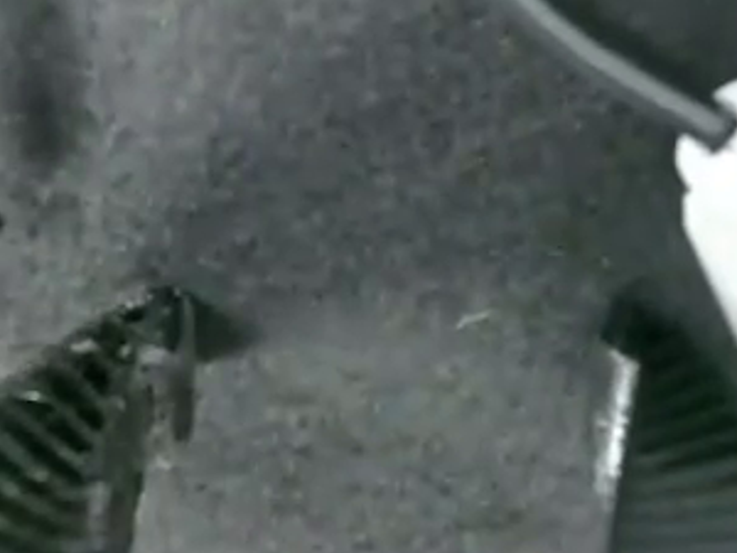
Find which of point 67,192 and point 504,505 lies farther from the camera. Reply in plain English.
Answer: Point 504,505, by depth.
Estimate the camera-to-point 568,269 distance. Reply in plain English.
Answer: Somewhere near 11.3 centimetres.
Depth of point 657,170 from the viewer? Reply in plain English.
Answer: I'd estimate 10.6 centimetres.
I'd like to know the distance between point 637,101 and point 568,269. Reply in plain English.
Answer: Roughly 2.2 centimetres.
